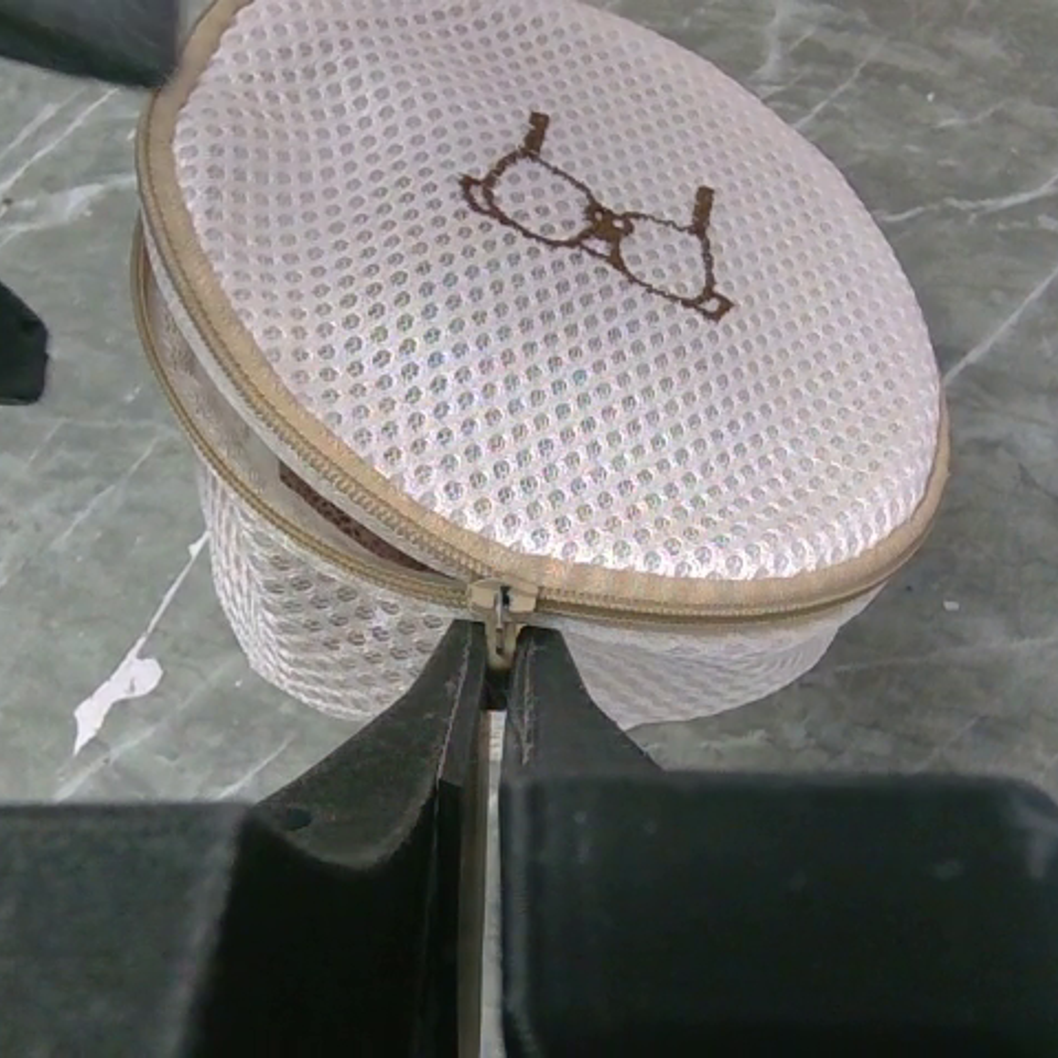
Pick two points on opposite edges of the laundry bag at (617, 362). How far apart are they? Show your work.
Actual size ≈ 14.0 cm
Edges: (153, 362), (935, 362)
Size in pixels = 935 − 153 = 782 px
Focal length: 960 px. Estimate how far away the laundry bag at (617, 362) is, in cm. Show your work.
Depth = focal length × actual size ÷ size in pixels = 960 × 14.0 ÷ 782 = 17.2 cm
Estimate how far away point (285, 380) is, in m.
0.138
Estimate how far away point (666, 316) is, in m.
0.168
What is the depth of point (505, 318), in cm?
15.7
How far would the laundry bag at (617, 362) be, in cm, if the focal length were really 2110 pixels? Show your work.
Depth = focal length × actual size ÷ size in pixels = 2110 × 14.0 ÷ 782 = 37.8 cm
